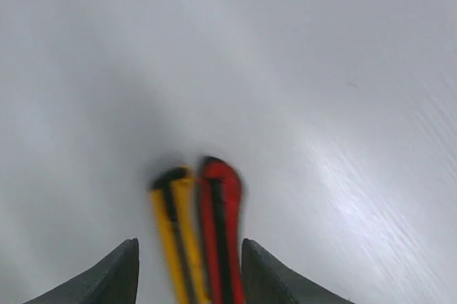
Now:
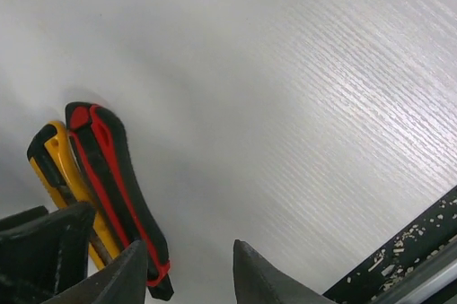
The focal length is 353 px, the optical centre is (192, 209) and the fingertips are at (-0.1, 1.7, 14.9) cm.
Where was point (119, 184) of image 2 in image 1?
[231, 234]
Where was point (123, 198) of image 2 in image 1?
[228, 248]
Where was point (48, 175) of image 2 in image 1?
[165, 209]
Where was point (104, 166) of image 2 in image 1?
[223, 216]
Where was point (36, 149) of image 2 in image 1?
[163, 184]
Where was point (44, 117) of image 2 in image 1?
[181, 160]
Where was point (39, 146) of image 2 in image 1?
[167, 183]
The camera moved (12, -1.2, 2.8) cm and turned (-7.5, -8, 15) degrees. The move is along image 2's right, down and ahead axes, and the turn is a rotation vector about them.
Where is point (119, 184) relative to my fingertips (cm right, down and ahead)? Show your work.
Same point in image 1: (231, 234)
Lens distortion: small
Without the rotation = (231, 234) rotated by (7.5, 8, -15) degrees = (281, 170)
Shift in x = 281 - 119 = 162 px
Pixels from centre = 281 - 192 = 89 px
Depth = (focal length * move right - pixels from centre * move ahead) / shift = (353 * 12 - 89 * 2.8) / 162 = (4236 - 249.2) / 162 = 3986.8 / 162 = 24.6 cm
Right of the camera = (x - centre x) * depth / focal length = (119 - 192) * 24.6 / 353 = -5.1 cm
Down from the camera = (y - centre y) * depth / focal length = (184 - 209) * 24.6 / 353 = -1.7 cm
From the fingertips = (right, down, depth) - fingertips = (-5.1, -1.7, 24.6) - (-0.1, 1.7, 14.9) = (-5.0, -3.4, 9.7) cm
Is that point where the fingertips would close? no
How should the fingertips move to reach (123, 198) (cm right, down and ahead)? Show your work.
Same point in image 1: (228, 248)
Lens distortion: small
Without the rotation = (228, 248) rotated by (7.5, 8, -15) degrees = (281, 185)
Shift in x = 281 - 123 = 158 px
Pixels from centre = 281 - 192 = 89 px
Depth = (focal length * move right - pixels from centre * move ahead) / shift = (353 * 12 - 89 * 2.8) / 158 = (4236 - 249.2) / 158 = 3986.8 / 158 = 25.2 cm
Right of the camera = (x - centre x) * depth / focal length = (123 - 192) * 25.2 / 353 = -4.9 cm
Down from the camera = (y - centre y) * depth / focal length = (198 - 209) * 25.2 / 353 = -0.8 cm
From the fingertips = (right, down, depth) - fingertips = (-4.9, -0.8, 25.2) - (-0.1, 1.7, 14.9) = (-4.8, -2.5, 10.3) cm
Is that point where the fingertips would close? no
